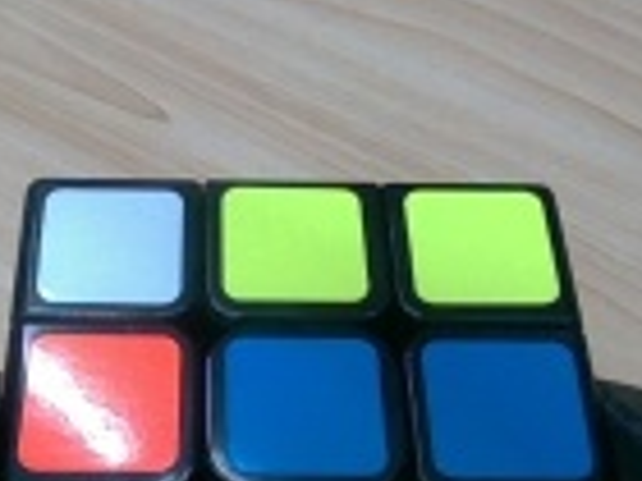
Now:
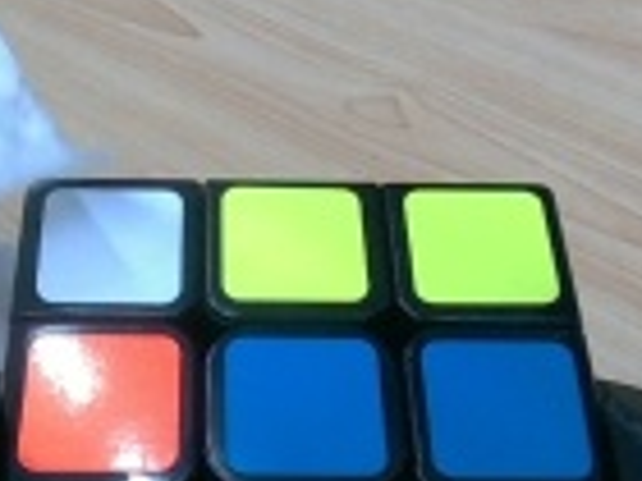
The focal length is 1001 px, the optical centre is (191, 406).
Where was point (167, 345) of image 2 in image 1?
moved
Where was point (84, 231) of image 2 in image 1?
moved
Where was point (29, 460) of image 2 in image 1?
moved
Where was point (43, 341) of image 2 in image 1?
moved
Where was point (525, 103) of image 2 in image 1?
out of view
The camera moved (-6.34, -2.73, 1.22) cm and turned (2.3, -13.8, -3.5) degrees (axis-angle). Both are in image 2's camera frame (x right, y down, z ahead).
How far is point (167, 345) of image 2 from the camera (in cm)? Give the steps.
Same point in image 1: it moved, so can't triangulate
Depth by eye ≈ 8.4 cm
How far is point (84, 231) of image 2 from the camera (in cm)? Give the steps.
Same point in image 1: it moved, so can't triangulate
Depth by eye ≈ 8.9 cm
